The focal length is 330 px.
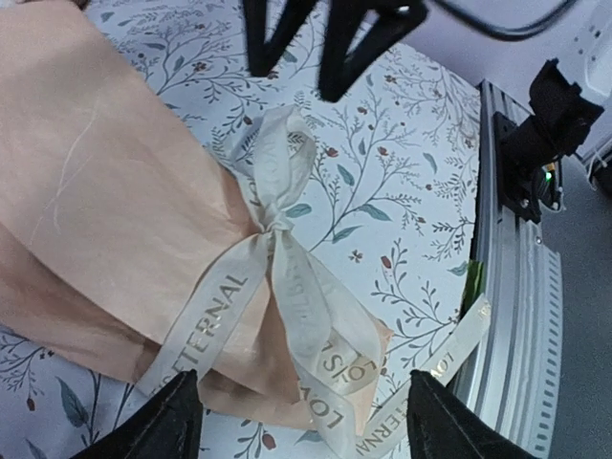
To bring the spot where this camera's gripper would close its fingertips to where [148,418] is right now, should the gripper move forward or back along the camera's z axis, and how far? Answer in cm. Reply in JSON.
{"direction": "back", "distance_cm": 2.9}

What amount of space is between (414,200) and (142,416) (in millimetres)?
270

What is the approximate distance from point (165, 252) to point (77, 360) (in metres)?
0.084

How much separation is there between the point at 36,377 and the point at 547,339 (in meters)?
0.423

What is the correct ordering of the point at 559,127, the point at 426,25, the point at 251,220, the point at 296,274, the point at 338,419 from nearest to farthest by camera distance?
1. the point at 338,419
2. the point at 296,274
3. the point at 251,220
4. the point at 559,127
5. the point at 426,25

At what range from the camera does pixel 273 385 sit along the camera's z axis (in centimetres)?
14.4

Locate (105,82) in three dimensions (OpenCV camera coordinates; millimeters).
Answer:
(-148, -107, 198)

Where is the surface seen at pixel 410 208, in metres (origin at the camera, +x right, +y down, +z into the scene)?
(0.095, -0.014, 0.278)

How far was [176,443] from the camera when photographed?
7.6 cm

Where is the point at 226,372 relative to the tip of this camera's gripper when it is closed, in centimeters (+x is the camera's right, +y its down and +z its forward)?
(-3.7, 1.7, 4.6)

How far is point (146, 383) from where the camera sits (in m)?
0.140

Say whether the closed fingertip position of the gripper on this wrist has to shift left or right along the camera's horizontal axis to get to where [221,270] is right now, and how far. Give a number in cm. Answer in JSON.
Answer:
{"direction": "left", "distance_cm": 4.1}

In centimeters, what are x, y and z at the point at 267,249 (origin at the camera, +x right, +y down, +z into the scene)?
(-1.9, 1.3, 17.4)

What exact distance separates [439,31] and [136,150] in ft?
1.710

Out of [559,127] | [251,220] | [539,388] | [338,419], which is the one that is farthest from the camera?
[559,127]

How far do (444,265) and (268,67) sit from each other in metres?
0.206

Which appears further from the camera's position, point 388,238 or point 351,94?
point 351,94

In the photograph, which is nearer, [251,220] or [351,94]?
[251,220]

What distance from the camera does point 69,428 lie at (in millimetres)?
129

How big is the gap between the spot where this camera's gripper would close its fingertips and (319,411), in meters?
0.046

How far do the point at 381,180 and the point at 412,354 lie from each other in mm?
151

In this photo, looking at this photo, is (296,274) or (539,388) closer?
(296,274)

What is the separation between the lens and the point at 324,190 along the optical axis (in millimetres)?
260

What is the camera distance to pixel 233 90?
290mm

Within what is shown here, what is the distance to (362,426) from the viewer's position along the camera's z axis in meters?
0.176

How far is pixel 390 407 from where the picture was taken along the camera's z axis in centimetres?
18.9

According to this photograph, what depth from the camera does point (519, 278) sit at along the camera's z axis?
27.8 cm
